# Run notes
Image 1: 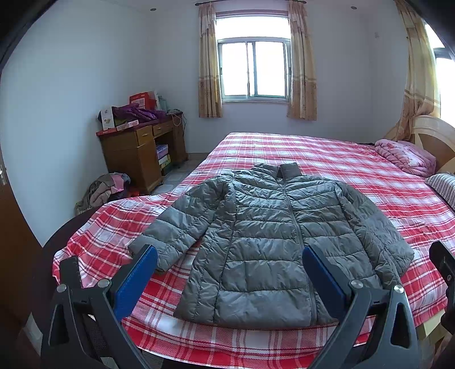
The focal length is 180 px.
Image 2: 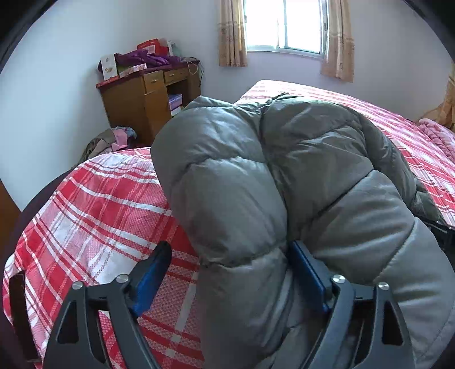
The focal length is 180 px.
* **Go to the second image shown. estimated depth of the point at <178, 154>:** 10 cm
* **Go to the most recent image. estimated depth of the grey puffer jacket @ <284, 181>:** 11 cm
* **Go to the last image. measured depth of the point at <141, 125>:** 129 cm
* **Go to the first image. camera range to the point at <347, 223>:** 42 cm
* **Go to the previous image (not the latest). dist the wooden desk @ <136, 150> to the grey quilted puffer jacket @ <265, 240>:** 159 cm
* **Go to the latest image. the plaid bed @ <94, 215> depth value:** 19 cm
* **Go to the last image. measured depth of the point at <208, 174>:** 9 cm
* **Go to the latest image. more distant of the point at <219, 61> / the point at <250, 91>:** The point at <219, 61>
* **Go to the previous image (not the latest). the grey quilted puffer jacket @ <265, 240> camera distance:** 40 cm
